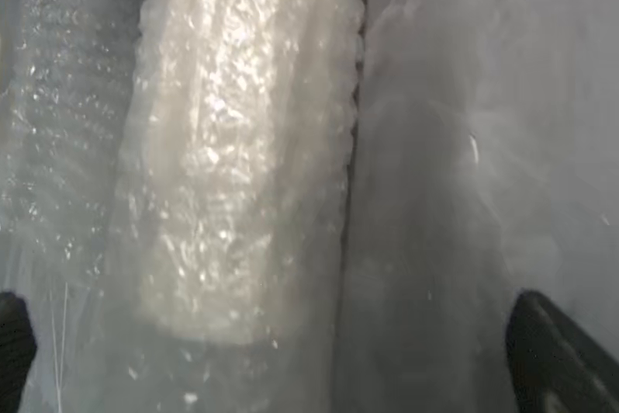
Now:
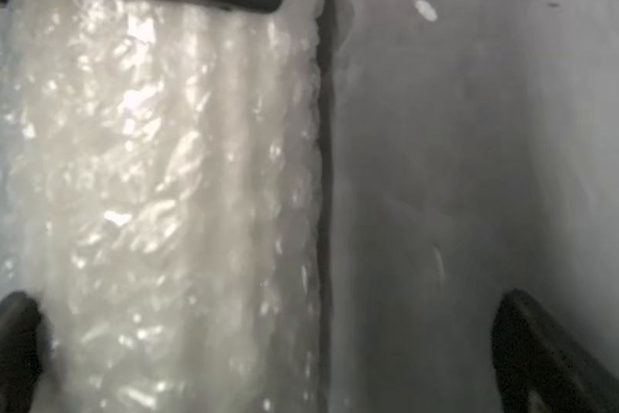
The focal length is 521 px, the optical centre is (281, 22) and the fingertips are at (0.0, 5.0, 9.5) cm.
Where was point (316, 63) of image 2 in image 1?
[362, 1]
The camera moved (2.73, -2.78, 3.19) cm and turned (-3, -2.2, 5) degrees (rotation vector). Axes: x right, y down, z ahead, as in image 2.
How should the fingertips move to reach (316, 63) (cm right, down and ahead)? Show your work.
Match in image 1: (362, 1)
Lens distortion: small
Without the rotation = (362, 1) rotated by (3, 2.2, -5) degrees = (380, -35)
Parallax in y = -35 - 63 = -98 px
Pixels from centre = -35 - 22 = -57 px
Depth = (focal length × move down - pixels from centre × move ahead) / parallax = (521 × (-2.78) - (-57) × 3.19) / (-98) = (-1448.38 - (-181.83)) / (-98) = -1266.55 / (-98) = 12.9 cm
Right of the camera = (x - centre x) × depth / focal length = (316 - 281) × 12.9 / 521 = 0.9 cm
Down from the camera = (y - centre y) × depth / focal length = (63 - 22) × 12.9 / 521 = 1.0 cm
From the fingertips = (right, down, depth) - fingertips = (0.9, 1.0, 12.9) - (0.0, 5.0, 9.5) = (0.9, -4.0, 3.4) cm
Would closing now pinch that exact spot? no
